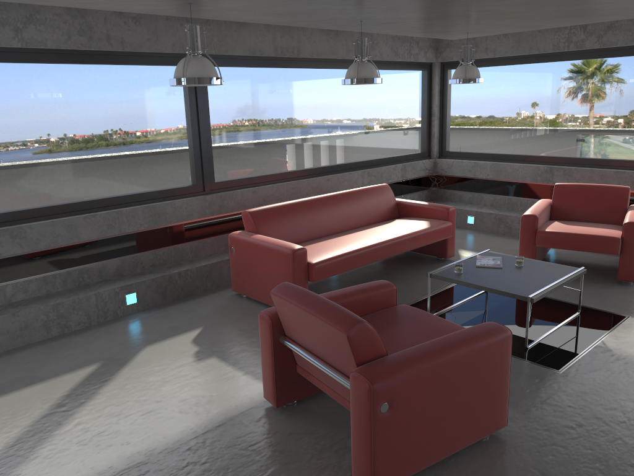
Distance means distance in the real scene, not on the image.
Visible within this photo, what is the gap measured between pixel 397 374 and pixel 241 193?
13.5ft

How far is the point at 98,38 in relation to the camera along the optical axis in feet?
16.5

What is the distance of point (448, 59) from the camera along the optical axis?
8.35m

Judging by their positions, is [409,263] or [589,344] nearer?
[589,344]

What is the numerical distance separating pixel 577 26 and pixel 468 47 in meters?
1.77

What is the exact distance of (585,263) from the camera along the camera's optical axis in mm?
6392

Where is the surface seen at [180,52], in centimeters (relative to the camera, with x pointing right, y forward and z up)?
(-140, 562, 189)

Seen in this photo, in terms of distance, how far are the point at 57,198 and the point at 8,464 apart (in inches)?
106

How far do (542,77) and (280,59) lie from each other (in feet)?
12.0

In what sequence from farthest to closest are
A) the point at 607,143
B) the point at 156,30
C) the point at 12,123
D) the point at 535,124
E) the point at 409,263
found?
the point at 535,124, the point at 607,143, the point at 409,263, the point at 156,30, the point at 12,123

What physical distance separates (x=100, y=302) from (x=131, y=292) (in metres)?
0.30

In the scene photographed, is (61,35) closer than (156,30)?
Yes

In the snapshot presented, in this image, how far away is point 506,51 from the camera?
25.1 feet

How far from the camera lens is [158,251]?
5.76 m

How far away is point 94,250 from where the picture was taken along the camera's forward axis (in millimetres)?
5295

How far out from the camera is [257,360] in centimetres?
427

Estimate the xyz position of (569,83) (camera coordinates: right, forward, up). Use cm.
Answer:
(337, 731, 205)

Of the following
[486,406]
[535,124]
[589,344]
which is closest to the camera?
[486,406]

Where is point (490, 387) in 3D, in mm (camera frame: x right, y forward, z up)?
(960, 3045, -829)

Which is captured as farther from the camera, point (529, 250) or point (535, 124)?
point (535, 124)

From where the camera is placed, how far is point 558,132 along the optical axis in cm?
753

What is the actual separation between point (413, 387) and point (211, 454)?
1.27m

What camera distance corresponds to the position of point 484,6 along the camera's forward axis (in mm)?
4481
